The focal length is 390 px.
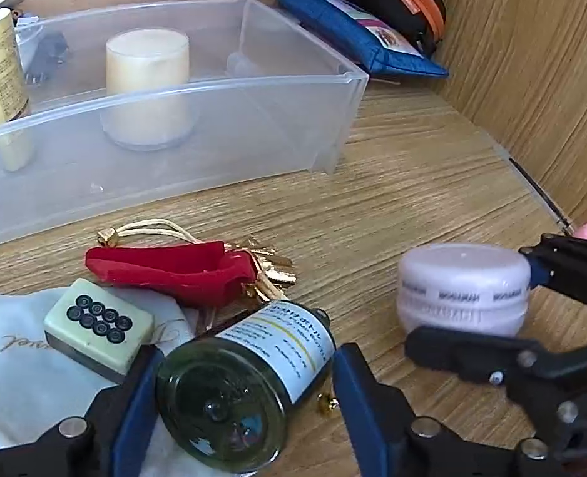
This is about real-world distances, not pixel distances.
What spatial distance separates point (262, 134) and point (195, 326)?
0.378 ft

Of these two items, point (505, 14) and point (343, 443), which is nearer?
point (343, 443)

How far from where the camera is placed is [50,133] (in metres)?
0.139

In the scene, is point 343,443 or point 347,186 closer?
point 343,443

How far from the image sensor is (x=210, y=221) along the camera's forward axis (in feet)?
0.700

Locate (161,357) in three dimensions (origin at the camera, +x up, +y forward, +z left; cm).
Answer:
(-3.4, 10.2, 3.8)

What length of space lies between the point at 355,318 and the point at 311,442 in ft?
0.225

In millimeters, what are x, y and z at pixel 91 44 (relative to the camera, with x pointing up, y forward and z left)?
(156, 243, 153)

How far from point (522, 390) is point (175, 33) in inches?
10.47

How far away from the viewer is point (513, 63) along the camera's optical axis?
0.328 meters

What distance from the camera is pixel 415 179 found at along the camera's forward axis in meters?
0.289

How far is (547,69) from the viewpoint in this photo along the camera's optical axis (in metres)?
0.298

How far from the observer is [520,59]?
0.320 metres

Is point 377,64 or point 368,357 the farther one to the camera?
point 377,64

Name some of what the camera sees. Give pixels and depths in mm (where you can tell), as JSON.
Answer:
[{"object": "blue pouch", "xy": [358, 33], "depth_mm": 342}, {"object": "white drawstring pouch", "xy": [26, 359], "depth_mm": 104}, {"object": "red pouch", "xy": [176, 268]}, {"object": "clear plastic bin", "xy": [139, 177]}, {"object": "green glass bottle", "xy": [245, 390]}, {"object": "mahjong tile", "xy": [98, 330], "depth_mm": 113}]

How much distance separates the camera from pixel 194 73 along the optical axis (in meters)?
0.316

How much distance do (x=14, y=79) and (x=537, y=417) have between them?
0.950 ft

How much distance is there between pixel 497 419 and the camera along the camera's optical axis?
16.9 cm
